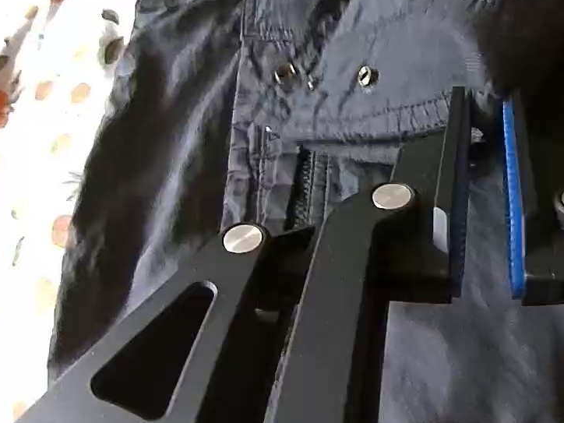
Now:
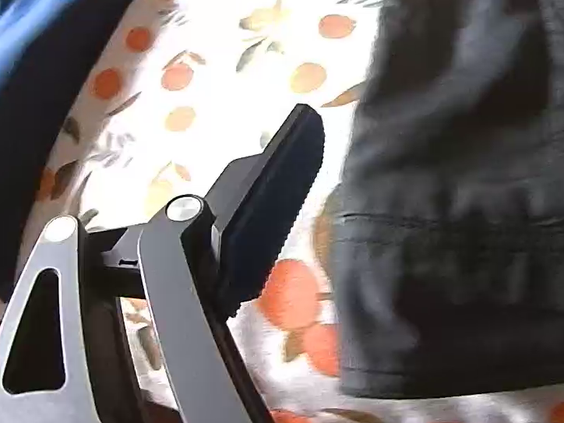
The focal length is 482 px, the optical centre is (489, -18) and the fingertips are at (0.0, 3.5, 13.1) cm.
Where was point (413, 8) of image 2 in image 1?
[90, 242]
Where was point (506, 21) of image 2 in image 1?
[173, 253]
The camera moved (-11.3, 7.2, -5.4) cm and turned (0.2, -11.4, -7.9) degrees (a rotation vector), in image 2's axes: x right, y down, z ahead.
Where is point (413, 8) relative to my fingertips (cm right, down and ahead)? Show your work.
In image 1: (90, 242)
Lens distortion: too large to triangulate
Depth by eye: about 20.0 cm
Right of the camera = (x - centre x) * depth / focal length = (413 - 489) * 20.0 / 482 = -3.2 cm
Down from the camera = (y - centre y) * depth / focal length = (8 - (-18)) * 20.0 / 482 = 1.1 cm
From the fingertips = (right, down, depth) - fingertips = (-3.2, 1.1, 20.0) - (0.0, 3.5, 13.1) = (-3.2, -2.4, 6.9) cm
Would the fingertips close on that exact spot? no
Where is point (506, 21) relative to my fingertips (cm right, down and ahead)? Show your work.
In image 1: (173, 253)
Lens distortion: too large to triangulate
Depth by eye: about 20.3 cm
Right of the camera = (x - centre x) * depth / focal length = (506 - 489) * 20.3 / 482 = 0.7 cm
Down from the camera = (y - centre y) * depth / focal length = (21 - (-18)) * 20.3 / 482 = 1.6 cm
From the fingertips = (right, down, depth) - fingertips = (0.7, 1.6, 20.3) - (0.0, 3.5, 13.1) = (0.7, -1.9, 7.2) cm
Would the fingertips close on that exact spot? no
